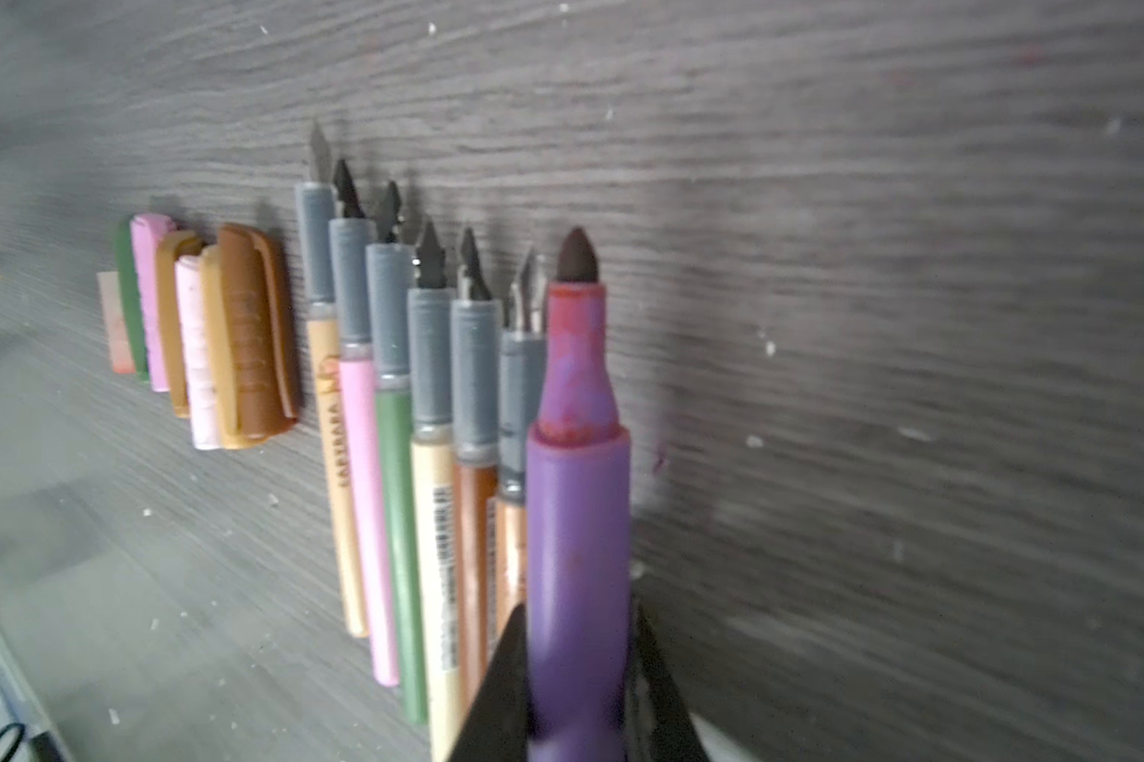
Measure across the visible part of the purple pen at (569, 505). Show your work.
Real size ≈ 1.5 cm
Endpoints: (527, 506), (629, 505)
Size in the image = √((629 - 527)² + (506 - 505)²) = 102 px
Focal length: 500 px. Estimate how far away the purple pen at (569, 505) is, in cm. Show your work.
Depth = focal length × real size / size in the image = 500 × 1.5 / 102 = 7.4 cm
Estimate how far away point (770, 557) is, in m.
0.081
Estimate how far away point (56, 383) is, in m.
0.279
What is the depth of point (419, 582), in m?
0.113
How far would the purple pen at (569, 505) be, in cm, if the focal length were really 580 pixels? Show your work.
Depth = focal length × real size / size in the image = 580 × 1.5 / 102 = 8.5 cm
